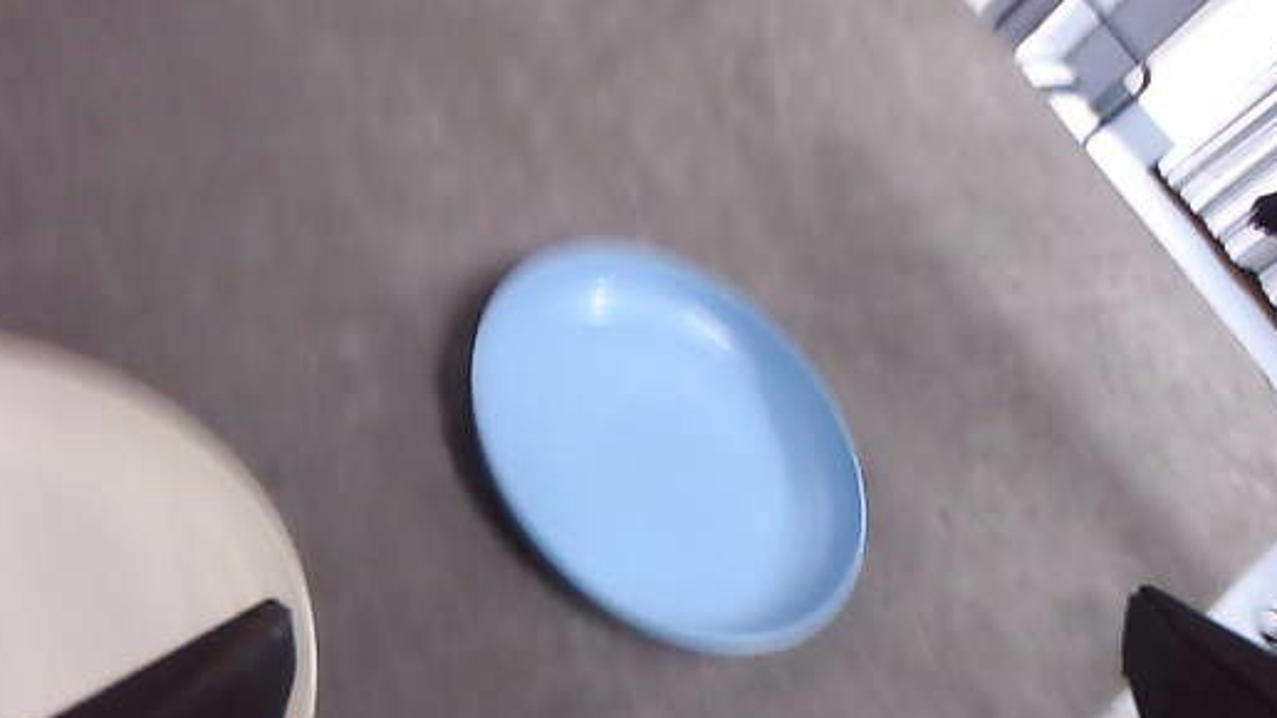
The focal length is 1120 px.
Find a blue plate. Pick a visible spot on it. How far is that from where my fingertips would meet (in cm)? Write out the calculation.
Where the fingertips would meet: at (723, 625), depth ≈ 12.3 cm
Blue plate: at (664, 441), depth ≈ 50.9 cm
Ahead = object depth - fingertip depth = 50.9 - 12.3 = 38.6 cm
Right of the fingertips ≈ -2.4 cm
Down from the fingertips ≈ 1.0 cm
Distance = sqrt(ahead^2 + right^2 + down^2) = sqrt(38.6^2 + (-2.4)^2 + 1.0^2) = 38.7 cm
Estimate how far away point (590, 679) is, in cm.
42.2
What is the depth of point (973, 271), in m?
0.783
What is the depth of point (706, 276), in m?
0.606
